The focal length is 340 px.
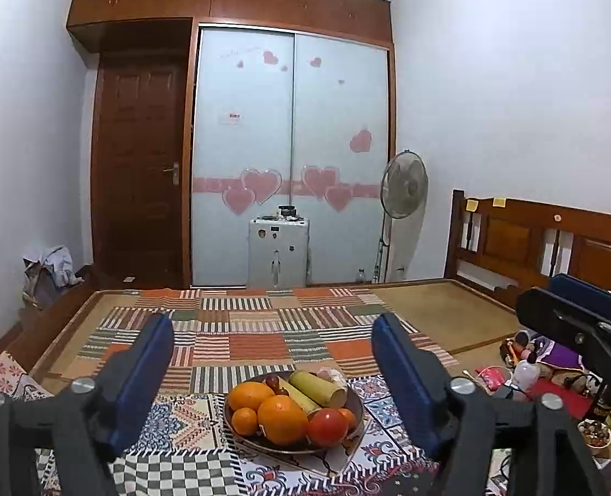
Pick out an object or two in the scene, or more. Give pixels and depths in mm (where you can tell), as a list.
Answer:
- sliding wardrobe doors (293, 158): 2316 mm
- bed (274, 316): 1270 mm
- patterned cloth (186, 490): 285 mm
- red tomato (328, 426): 355 mm
- big orange (282, 419): 354 mm
- plate (361, 427)

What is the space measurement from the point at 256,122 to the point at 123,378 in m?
2.32

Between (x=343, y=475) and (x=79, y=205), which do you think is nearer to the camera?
(x=343, y=475)

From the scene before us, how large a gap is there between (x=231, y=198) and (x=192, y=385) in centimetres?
165.7

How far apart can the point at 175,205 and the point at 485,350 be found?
2.53 m

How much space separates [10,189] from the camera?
129.4 cm

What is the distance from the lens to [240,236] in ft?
7.65

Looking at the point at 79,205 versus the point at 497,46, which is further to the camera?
the point at 79,205

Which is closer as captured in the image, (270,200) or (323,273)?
(270,200)

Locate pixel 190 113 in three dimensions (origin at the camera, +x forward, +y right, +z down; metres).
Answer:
(2.023, -0.758, -0.900)

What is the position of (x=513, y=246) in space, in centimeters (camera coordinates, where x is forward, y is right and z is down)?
(139.6, 100.5, 0.3)

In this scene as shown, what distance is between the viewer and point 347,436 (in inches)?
14.72

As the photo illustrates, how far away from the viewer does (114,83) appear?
2341mm

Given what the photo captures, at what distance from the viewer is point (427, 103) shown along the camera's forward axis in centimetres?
202.4

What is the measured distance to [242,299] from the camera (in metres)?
1.43

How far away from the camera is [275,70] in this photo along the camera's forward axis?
84.69 inches

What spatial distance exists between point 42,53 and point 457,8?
2.66m

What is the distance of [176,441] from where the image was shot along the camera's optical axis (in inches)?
14.47
